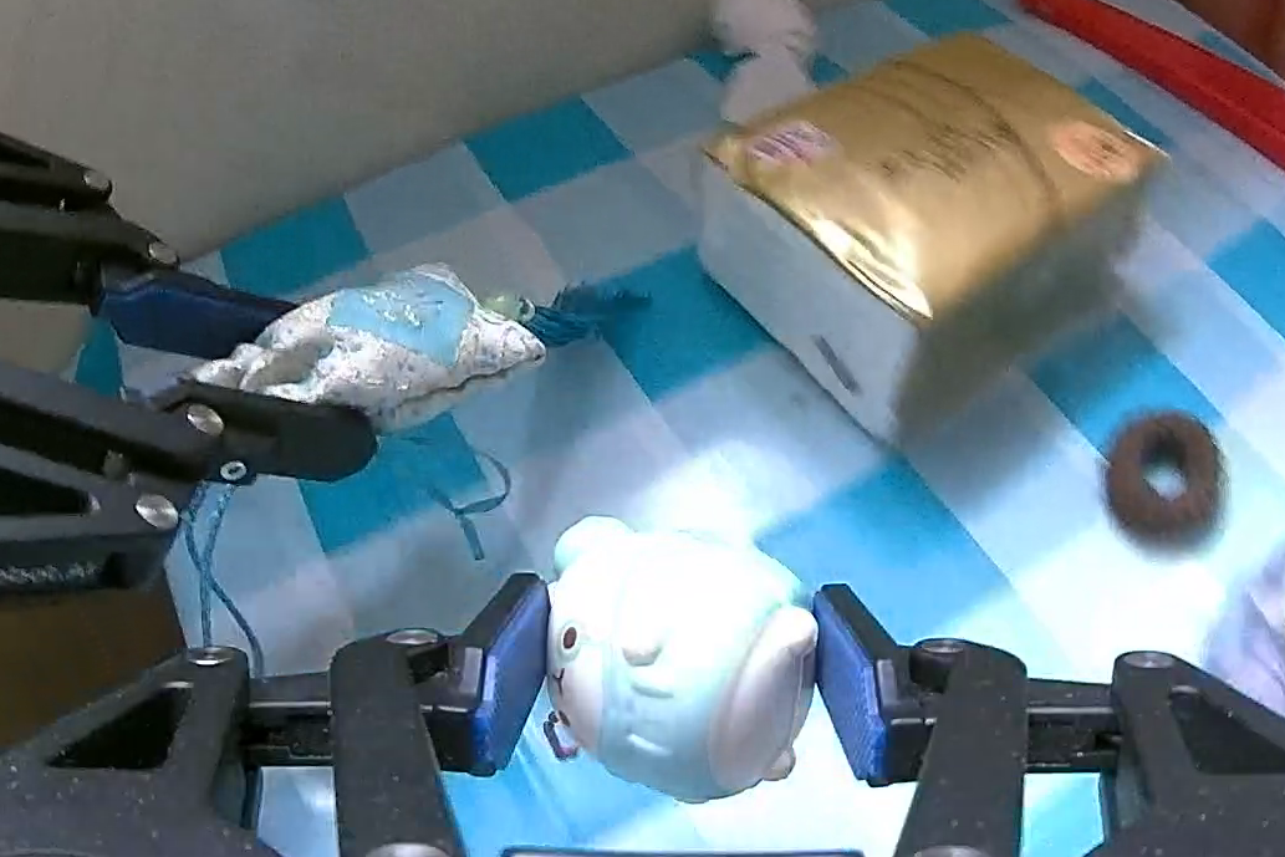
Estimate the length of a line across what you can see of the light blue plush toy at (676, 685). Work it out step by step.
Physical size ≈ 3.9 cm
Edge pixels: (663, 795), (694, 535)
Size in the image = √((694 − 663)² + (795 − 535)²) = 262 px
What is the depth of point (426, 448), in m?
0.288
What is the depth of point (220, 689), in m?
0.080
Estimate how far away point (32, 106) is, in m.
0.259
